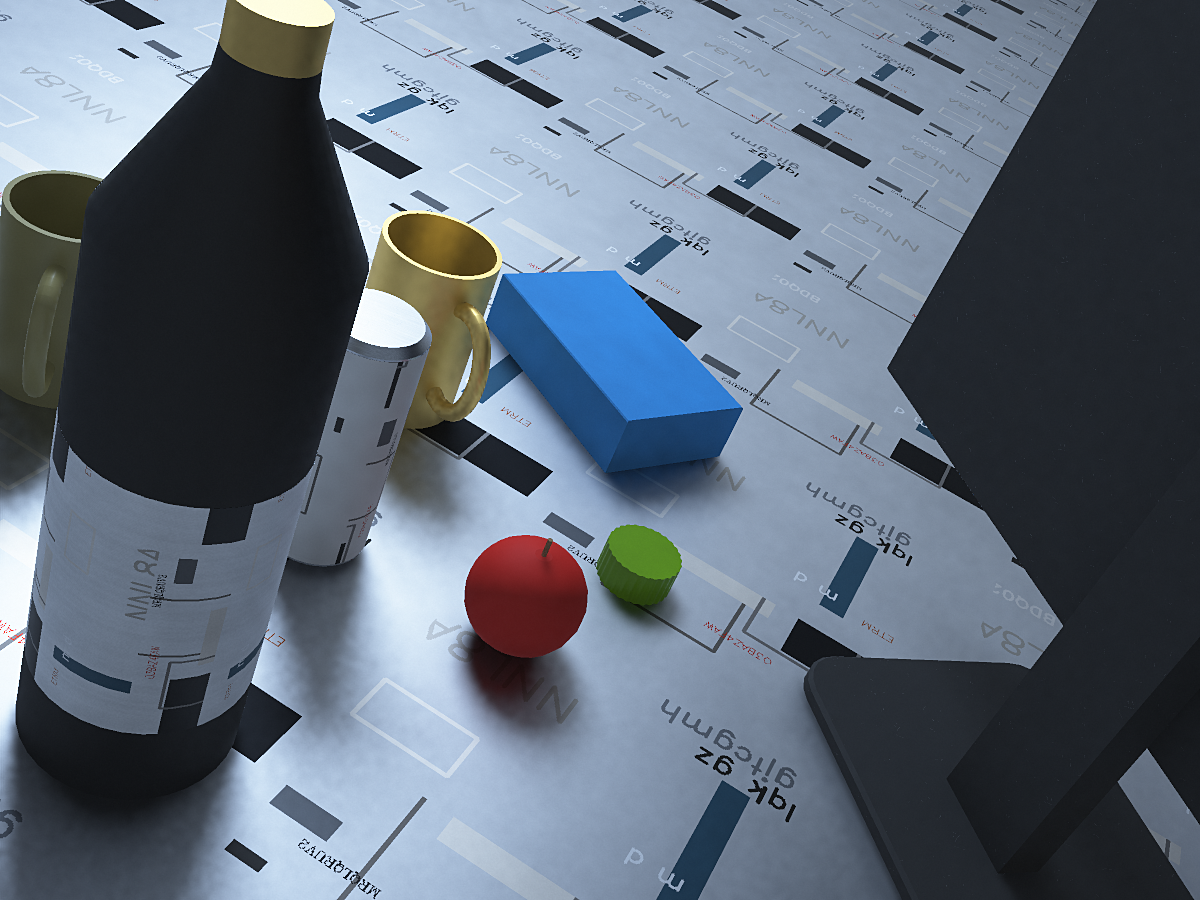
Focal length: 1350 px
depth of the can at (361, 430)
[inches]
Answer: about 24.0 in
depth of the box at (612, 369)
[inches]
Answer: about 32.3 in
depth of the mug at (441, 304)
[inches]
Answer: about 28.5 in
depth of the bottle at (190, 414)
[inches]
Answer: about 16.4 in
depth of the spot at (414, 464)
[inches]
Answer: about 29.5 in
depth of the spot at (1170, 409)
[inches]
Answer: about 24.0 in
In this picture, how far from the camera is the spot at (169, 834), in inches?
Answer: about 20.6 in
